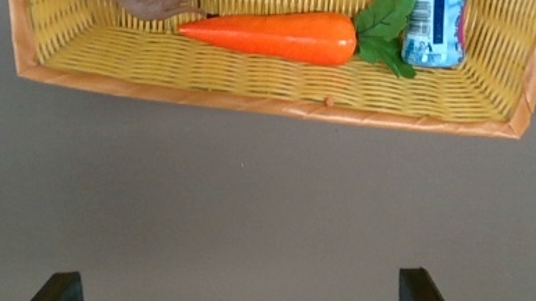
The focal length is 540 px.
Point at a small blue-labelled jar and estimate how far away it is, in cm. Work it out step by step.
Position in the image: (433, 35)
Endpoints: (411, 14), (462, 15)
Apparent span = sqrt((462 - 411)**2 + (15 - 14)**2) = 51 px
Actual span ~ 3.9 cm
Distance = focal length * actual span / apparent span = 540 * 3.9 / 51 = 41.3 cm
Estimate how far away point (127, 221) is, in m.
0.511
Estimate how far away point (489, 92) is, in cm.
43.8
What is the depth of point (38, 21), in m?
0.401
